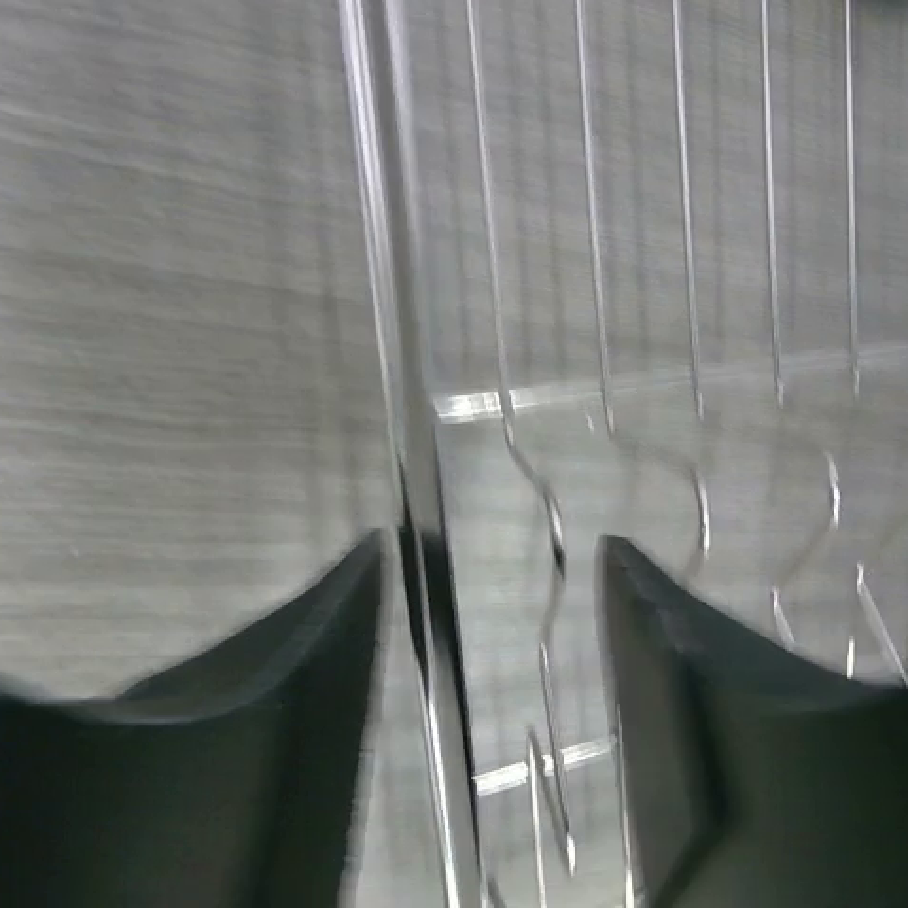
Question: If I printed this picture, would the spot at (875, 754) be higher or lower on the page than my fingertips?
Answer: In the picture, the spot at (875, 754) appears lower than the fingertips.

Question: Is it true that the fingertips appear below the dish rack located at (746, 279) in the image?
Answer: Yes.

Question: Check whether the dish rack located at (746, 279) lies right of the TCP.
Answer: yes

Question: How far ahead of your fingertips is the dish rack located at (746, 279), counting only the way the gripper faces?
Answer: The dish rack located at (746, 279) is 12.4 centimeters ahead.

